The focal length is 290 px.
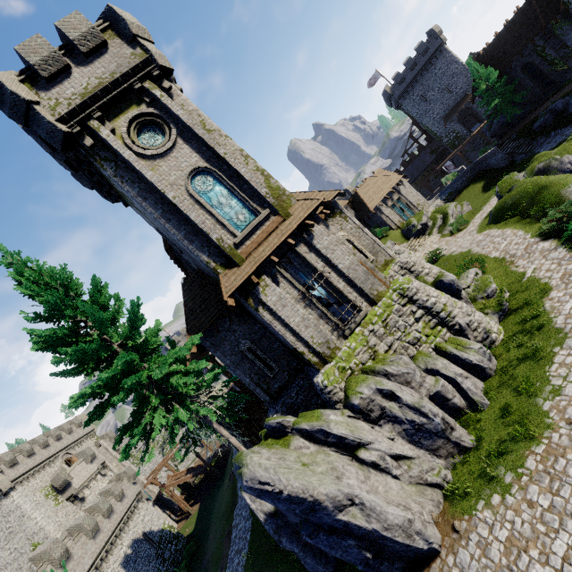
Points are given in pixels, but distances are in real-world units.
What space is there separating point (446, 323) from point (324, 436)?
7848mm

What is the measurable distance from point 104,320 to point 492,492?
1467 centimetres

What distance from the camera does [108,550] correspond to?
2658cm

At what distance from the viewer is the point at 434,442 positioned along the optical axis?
1073 cm

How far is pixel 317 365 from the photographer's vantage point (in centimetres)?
1368

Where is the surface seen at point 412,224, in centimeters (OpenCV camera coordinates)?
(1390, -673, 3144)

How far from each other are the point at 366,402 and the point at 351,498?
3339mm

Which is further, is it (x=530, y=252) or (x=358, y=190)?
(x=358, y=190)

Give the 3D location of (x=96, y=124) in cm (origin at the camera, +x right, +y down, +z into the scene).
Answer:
(-903, -767, 1360)

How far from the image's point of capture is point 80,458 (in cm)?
3922

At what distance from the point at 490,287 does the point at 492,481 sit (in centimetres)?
983

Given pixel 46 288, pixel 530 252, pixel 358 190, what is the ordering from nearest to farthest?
pixel 46 288
pixel 530 252
pixel 358 190

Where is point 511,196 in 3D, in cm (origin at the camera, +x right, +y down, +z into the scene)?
(1625, -647, 2059)

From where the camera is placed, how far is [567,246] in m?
14.3

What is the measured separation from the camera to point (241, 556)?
22.9m

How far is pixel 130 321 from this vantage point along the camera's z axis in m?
11.5

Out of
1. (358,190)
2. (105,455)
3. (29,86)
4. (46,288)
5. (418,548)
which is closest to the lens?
(418,548)

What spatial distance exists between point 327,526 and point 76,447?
172 feet

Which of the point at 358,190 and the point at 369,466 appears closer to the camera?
the point at 369,466

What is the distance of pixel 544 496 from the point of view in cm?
808

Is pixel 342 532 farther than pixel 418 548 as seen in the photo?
Yes

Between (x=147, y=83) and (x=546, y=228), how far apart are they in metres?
22.7

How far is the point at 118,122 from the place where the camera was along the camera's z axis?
14211 mm
